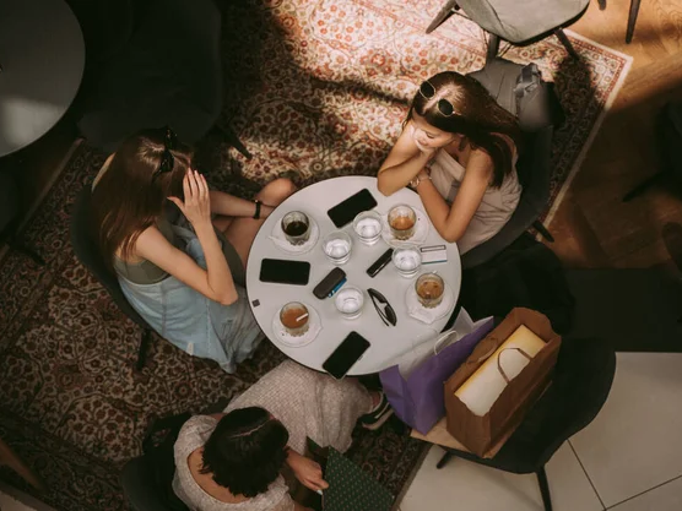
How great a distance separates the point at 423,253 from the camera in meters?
2.68

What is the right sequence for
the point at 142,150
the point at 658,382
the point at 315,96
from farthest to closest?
1. the point at 315,96
2. the point at 658,382
3. the point at 142,150

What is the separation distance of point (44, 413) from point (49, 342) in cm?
34

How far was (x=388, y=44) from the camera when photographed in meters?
3.85

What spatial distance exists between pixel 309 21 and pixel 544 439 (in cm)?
268

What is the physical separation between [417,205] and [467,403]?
0.84 m

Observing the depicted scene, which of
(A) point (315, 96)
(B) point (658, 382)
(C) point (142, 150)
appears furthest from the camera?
(A) point (315, 96)

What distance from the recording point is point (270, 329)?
2.60 m

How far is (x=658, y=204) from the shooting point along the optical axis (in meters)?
3.52

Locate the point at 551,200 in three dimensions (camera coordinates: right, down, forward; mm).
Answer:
(1090, -286, 3541)

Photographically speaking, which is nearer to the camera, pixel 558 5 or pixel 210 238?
pixel 210 238

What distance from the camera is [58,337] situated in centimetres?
336

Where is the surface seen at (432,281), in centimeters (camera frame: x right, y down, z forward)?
(34, 10, 256)

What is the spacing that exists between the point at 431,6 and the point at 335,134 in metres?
0.96

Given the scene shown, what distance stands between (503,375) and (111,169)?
1567 mm

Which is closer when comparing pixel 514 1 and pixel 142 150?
pixel 142 150

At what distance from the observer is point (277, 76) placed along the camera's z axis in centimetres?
384

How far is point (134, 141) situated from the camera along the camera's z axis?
2407mm

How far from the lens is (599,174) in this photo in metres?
3.58

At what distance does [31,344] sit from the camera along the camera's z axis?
3347mm

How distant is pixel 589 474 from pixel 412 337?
118 centimetres

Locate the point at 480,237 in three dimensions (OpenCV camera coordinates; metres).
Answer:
(0.58, -0.08, 2.84)

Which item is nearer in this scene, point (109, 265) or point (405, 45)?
point (109, 265)
